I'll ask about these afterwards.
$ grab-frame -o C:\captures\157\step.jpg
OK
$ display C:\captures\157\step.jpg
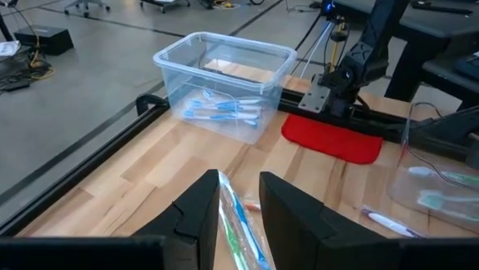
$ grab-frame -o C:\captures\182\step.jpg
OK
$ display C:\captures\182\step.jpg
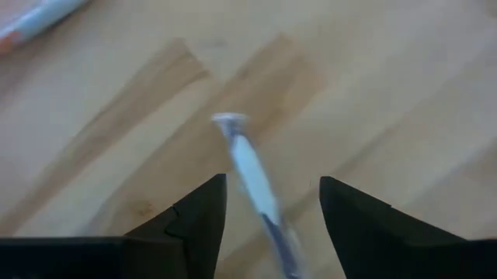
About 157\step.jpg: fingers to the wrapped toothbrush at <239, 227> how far Around 31.6 centimetres to the wrapped toothbrush at <239, 227>.
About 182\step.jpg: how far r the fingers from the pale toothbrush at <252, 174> It measures 5.0 centimetres.
